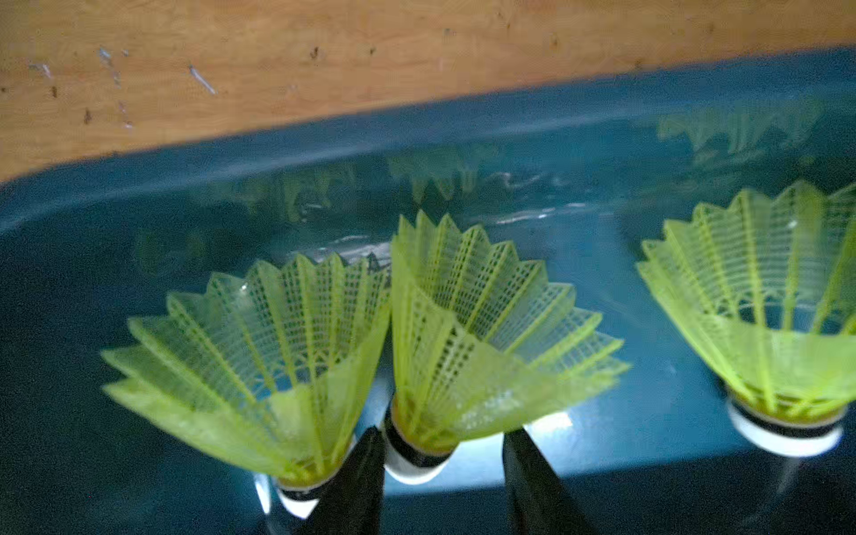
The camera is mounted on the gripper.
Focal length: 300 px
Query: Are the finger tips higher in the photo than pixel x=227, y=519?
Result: Yep
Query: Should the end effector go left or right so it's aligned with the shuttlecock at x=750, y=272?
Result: Right
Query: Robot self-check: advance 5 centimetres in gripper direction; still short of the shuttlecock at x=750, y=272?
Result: Nope
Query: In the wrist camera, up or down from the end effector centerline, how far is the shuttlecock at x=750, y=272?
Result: 4.4 centimetres up
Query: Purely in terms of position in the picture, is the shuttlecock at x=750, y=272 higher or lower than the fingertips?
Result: Higher
